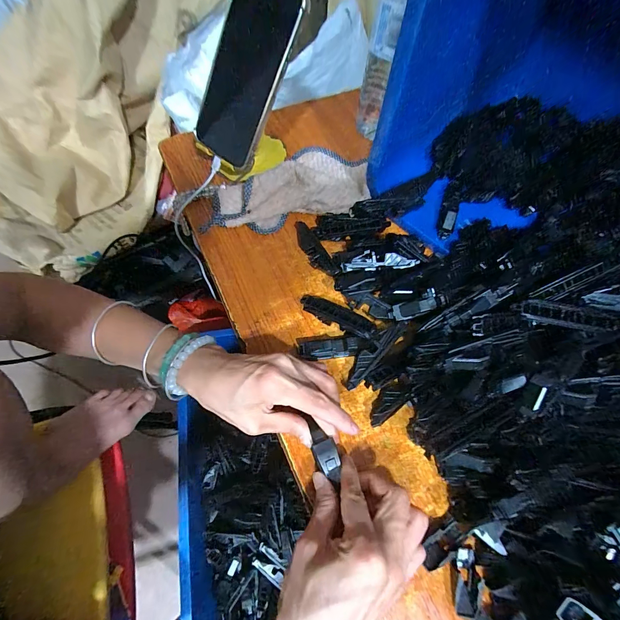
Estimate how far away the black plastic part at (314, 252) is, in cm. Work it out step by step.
Edges: (295, 223), (333, 276)
Actual size: about 7.3 cm
Size in pixels = sqrt((333 - 295)^2 + (276 - 223)^2) = 65 px
Focal length: about 310 px
Distance from the camera = focal length * actual size / size in pixels = 310 * 7.3 / 65 = 34.8 cm
